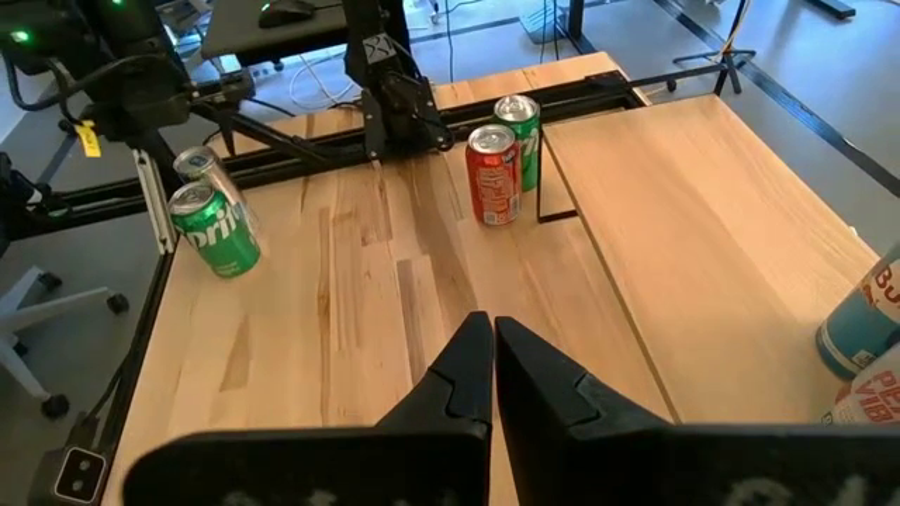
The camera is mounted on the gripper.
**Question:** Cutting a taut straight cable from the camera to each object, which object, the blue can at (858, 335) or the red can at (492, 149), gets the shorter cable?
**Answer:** The blue can

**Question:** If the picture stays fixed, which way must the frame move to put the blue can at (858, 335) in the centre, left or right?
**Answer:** Right

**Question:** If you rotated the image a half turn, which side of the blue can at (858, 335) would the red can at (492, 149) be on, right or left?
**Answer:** Right

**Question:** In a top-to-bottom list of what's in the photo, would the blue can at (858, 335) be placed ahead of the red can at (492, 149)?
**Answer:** No

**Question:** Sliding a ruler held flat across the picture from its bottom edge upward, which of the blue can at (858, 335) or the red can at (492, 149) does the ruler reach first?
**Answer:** The blue can

